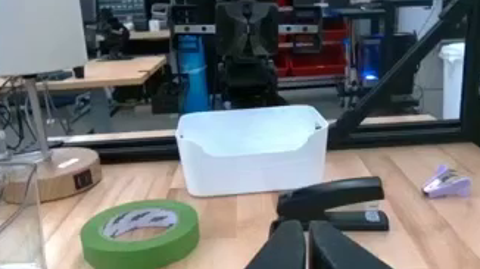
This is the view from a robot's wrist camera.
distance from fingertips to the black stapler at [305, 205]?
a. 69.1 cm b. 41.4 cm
b. 41.4 cm
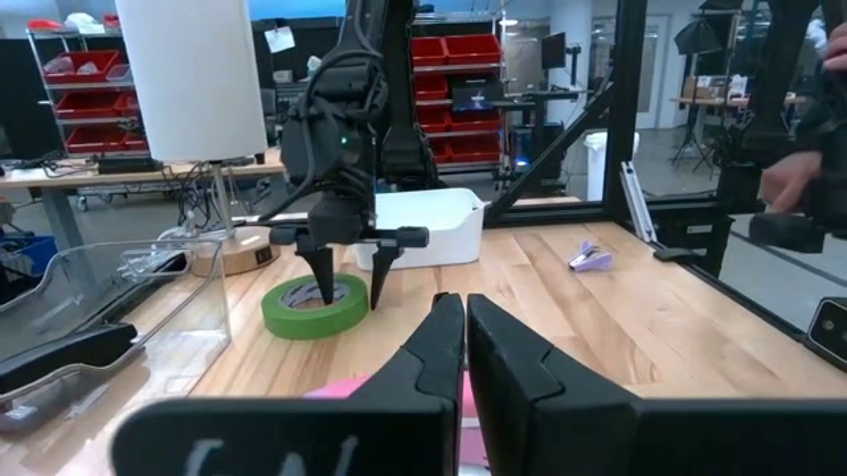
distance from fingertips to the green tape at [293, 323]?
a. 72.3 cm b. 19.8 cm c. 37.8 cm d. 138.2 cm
c. 37.8 cm
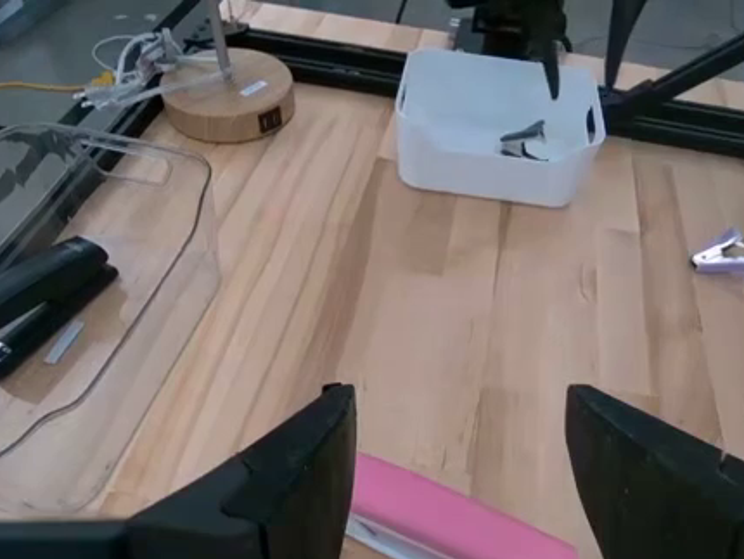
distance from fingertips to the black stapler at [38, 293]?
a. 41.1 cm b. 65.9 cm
a. 41.1 cm
